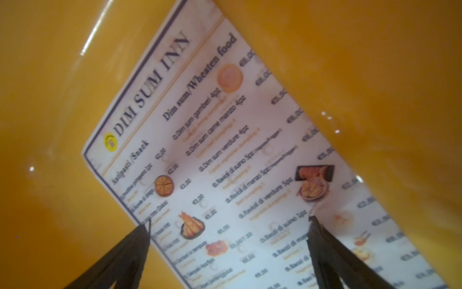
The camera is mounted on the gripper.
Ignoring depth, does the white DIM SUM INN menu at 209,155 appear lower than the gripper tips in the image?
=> No
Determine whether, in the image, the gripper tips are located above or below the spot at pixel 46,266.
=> Above
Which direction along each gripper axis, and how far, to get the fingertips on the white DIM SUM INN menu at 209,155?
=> Left by 12 millimeters; up by 36 millimeters; forward by 23 millimeters
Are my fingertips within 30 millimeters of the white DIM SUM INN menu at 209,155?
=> No
